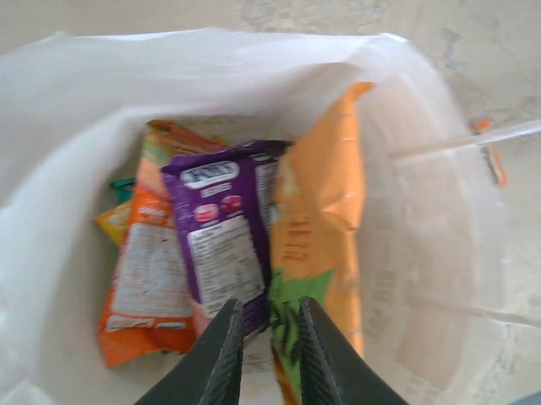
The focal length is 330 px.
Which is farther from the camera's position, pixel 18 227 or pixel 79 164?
pixel 79 164

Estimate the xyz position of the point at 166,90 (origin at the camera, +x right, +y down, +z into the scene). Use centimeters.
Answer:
(-5.4, -5.9, 17.5)

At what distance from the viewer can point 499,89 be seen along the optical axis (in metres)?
0.459

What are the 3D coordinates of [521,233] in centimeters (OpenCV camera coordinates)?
(35.8, 4.6, 46.0)

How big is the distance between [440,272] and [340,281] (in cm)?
5.8

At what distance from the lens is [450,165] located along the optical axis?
14.2 cm

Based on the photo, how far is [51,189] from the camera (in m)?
0.175

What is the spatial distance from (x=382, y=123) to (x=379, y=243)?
0.266 feet

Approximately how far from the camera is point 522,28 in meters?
0.472

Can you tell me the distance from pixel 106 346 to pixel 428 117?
223 mm

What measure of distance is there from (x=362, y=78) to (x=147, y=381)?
0.760ft

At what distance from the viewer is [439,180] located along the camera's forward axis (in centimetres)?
15.2

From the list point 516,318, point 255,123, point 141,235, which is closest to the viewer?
point 141,235

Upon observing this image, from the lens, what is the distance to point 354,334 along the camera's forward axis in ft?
0.442

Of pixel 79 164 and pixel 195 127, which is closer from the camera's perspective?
pixel 79 164

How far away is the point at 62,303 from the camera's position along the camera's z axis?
0.183 m

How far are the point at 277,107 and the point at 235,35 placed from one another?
120mm

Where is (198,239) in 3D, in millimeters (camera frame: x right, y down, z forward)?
(-43, 24, 206)

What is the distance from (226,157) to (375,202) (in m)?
0.103

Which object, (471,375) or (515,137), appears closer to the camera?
(471,375)

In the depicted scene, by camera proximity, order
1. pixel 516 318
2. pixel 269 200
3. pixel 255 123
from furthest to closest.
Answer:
1. pixel 516 318
2. pixel 255 123
3. pixel 269 200

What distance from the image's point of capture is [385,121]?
16.2 centimetres

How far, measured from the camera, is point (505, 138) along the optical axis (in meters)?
0.459
